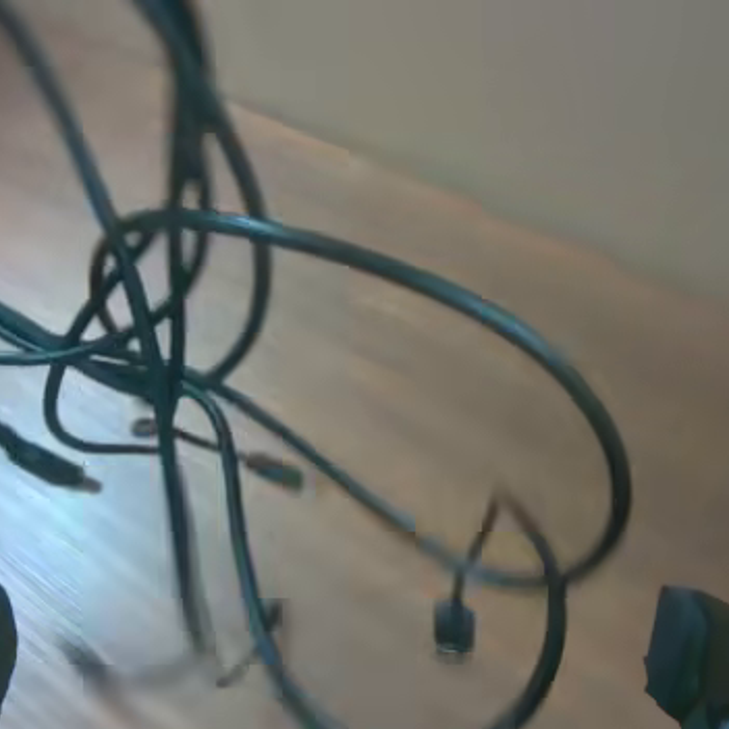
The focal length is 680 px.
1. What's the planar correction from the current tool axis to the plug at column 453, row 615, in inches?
Go 2.6 inches right and 9.3 inches down.
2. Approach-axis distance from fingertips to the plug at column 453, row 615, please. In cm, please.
24.2 centimeters or so.
